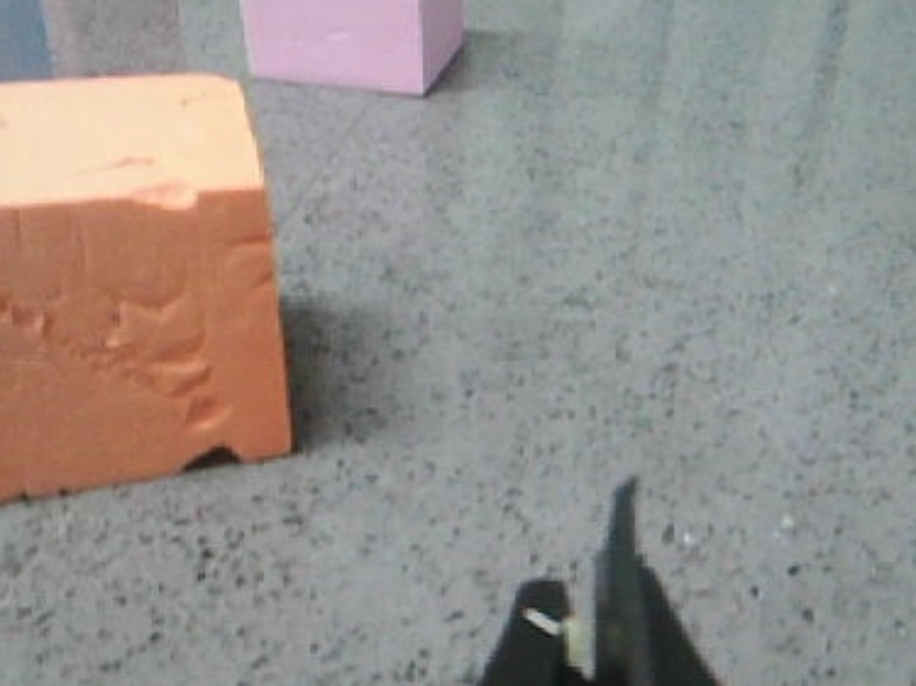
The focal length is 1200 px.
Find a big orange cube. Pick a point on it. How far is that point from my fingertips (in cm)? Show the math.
Where the fingertips would meet: pixel (599, 667), depth ~ 11.7 cm
Big orange cube: pixel (69, 230), depth ~ 20.5 cm
Ahead = object depth - fingertip depth = 20.5 - 11.7 = 8.8 cm
Right of the fingertips ~ -8.8 cm
Down from the fingertips ~ -5.0 cm
Straight-line distance = sqrt(ahead**2 + right**2 + down**2) = sqrt(8.8**2 + (-8.8)**2 + (-5.0)**2) = 13.4 cm
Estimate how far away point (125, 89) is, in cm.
24.8
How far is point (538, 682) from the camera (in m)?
0.091
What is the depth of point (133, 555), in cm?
21.7
